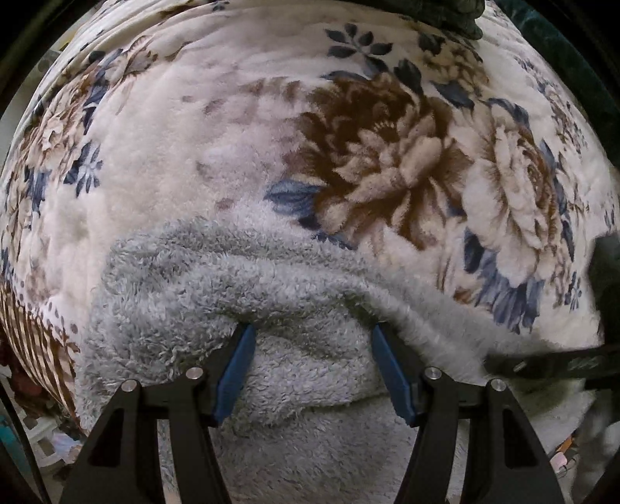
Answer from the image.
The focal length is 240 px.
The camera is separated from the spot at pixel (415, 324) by 11.5 centimeters.
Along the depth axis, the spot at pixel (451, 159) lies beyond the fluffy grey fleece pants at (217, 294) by 4.4 centimeters.
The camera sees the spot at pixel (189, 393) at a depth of 6.3 centimeters.
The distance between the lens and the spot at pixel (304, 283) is 10.8 centimeters.
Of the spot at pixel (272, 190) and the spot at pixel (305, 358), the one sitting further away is the spot at pixel (272, 190).
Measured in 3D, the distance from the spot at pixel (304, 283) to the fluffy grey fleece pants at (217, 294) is 4.1 centimeters.
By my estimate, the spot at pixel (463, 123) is 14.7 centimeters from the camera.
